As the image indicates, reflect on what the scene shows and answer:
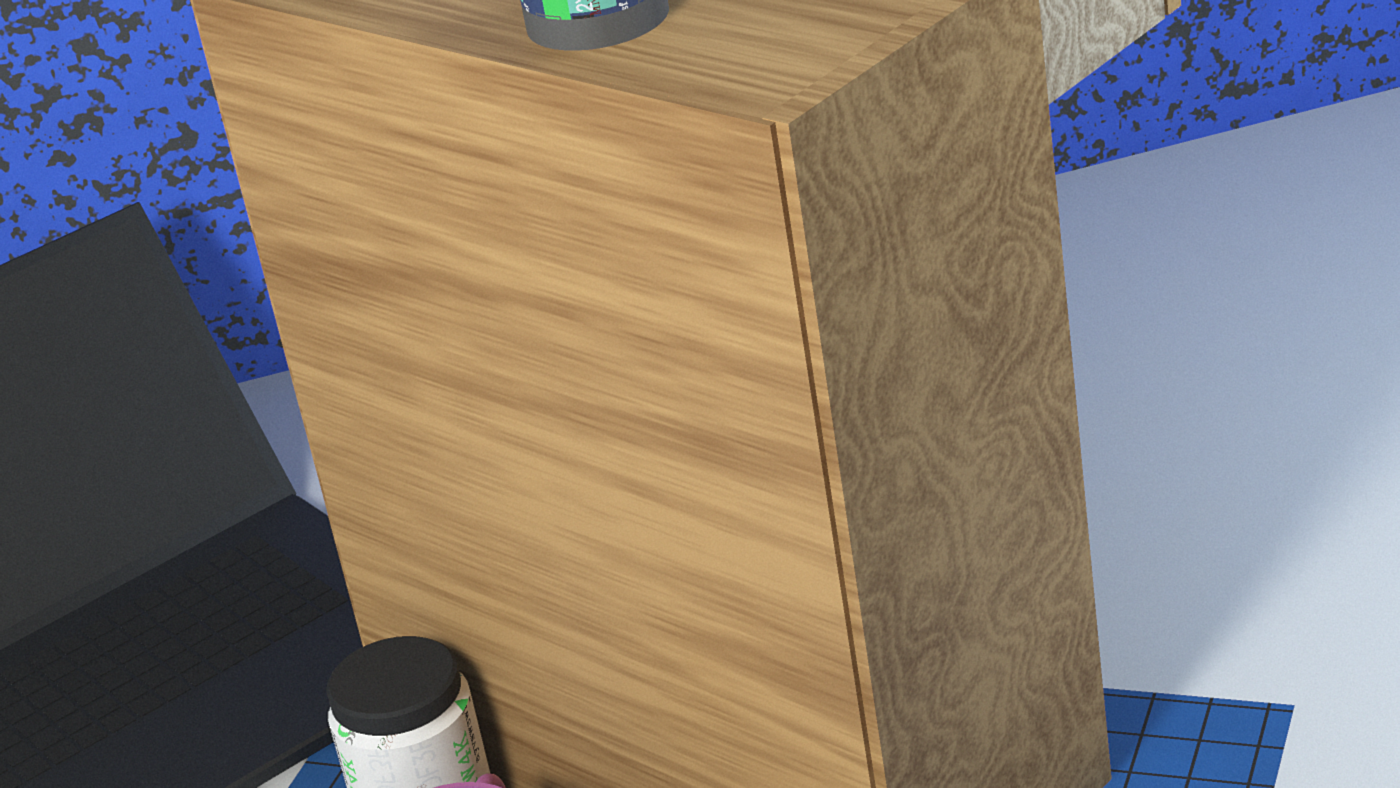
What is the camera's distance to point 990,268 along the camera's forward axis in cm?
125.4

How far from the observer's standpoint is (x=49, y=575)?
68.11 inches

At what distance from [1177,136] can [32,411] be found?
0.873 metres

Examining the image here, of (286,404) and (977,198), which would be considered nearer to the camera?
(977,198)

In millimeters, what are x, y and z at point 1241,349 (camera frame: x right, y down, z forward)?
(358, -29, 1811)

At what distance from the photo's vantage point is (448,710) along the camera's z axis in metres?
1.444

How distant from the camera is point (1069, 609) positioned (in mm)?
1386

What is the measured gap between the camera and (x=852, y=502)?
121.5 centimetres

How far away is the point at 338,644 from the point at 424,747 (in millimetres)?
237

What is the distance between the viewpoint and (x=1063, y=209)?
201.0cm

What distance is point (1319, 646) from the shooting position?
1.535 meters

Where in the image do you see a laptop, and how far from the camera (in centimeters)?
(148, 539), 176.3 centimeters

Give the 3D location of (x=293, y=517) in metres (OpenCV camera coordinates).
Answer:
(-0.265, 0.081, 1.787)

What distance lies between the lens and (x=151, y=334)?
1.790m

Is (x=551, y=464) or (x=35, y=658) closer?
(x=551, y=464)

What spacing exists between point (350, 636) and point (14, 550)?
232 millimetres

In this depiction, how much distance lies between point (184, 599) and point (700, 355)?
2.024 ft

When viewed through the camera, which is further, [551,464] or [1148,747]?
[1148,747]
